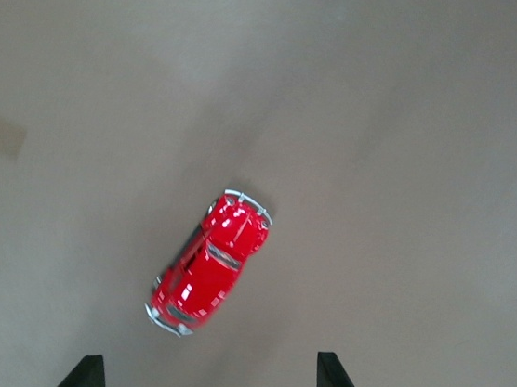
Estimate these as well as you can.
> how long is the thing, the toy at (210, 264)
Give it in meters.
around 0.118 meters
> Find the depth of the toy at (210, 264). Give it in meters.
Estimated at 0.241 meters.
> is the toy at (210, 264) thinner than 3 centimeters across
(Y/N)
N
